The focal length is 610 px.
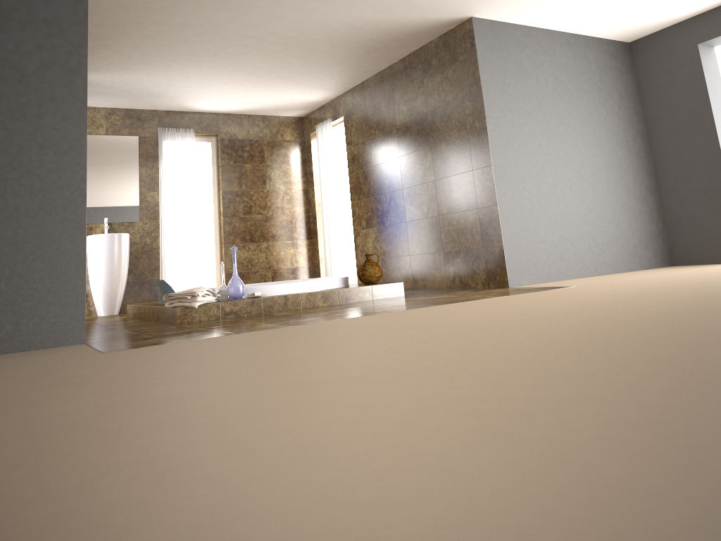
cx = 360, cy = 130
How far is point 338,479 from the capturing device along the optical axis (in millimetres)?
896

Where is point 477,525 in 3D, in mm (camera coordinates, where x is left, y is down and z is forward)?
(-134, 455, 701)

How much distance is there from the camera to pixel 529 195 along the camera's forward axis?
5.60 metres

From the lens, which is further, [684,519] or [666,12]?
[666,12]

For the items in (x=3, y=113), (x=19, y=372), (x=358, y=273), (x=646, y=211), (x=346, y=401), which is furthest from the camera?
(x=646, y=211)

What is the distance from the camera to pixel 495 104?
5651 millimetres

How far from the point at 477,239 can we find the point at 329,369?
12.8 ft

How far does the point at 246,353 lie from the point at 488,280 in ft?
11.3

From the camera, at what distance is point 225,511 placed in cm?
81

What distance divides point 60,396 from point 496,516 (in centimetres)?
158

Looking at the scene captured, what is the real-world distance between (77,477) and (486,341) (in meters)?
1.47

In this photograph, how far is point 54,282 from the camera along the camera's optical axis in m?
3.54

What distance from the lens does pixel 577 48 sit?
6.45 metres

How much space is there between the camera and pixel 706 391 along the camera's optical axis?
120 centimetres

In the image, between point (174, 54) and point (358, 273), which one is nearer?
point (358, 273)

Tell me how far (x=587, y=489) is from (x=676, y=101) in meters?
6.47

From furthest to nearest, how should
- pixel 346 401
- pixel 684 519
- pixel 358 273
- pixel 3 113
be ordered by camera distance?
pixel 358 273
pixel 3 113
pixel 346 401
pixel 684 519

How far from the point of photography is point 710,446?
35.0 inches

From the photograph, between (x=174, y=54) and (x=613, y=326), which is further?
(x=174, y=54)

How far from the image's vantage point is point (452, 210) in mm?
5925

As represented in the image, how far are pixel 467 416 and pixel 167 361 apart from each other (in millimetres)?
1607

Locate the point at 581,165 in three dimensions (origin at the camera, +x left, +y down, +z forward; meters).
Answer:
(-2.19, 0.35, 6.05)

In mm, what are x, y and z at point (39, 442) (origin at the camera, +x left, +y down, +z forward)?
(678, 658, 1284)
